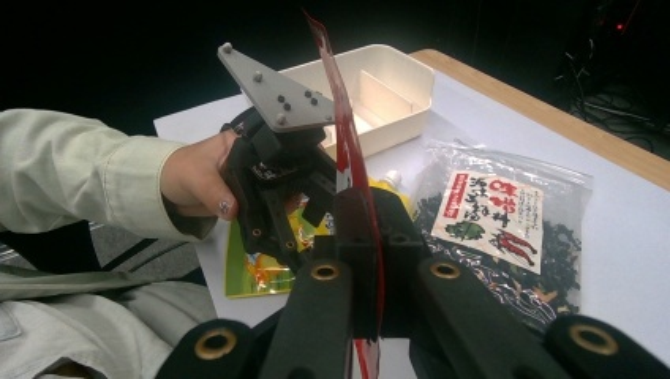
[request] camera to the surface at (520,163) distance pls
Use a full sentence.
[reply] The distance between the lens and the surface at (520,163) is 41.7 centimeters.
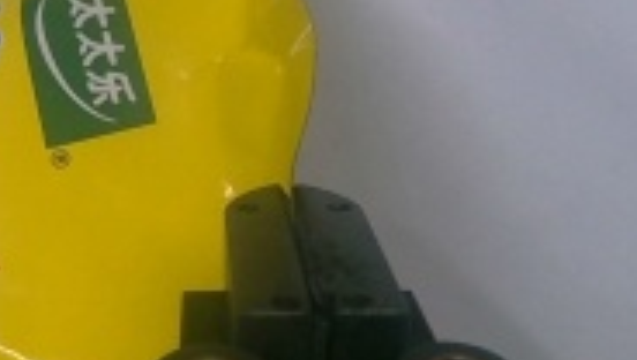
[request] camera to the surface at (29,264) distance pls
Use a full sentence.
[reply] The distance between the lens and the surface at (29,264) is 10.7 centimeters.
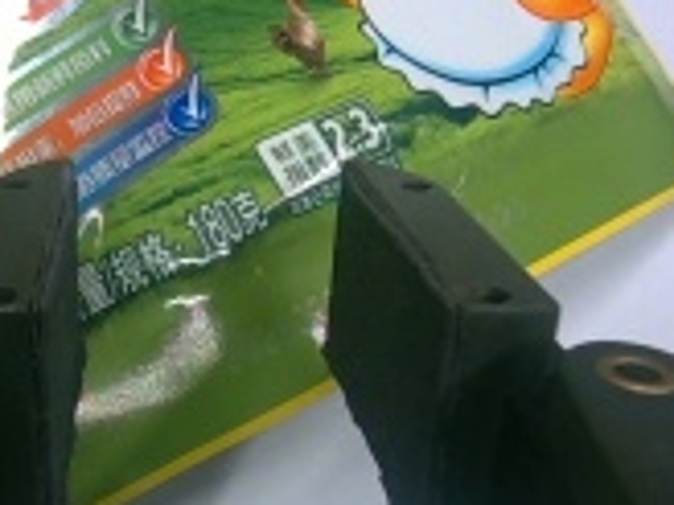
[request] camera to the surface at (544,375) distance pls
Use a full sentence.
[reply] The distance between the lens and the surface at (544,375) is 8.0 centimeters.
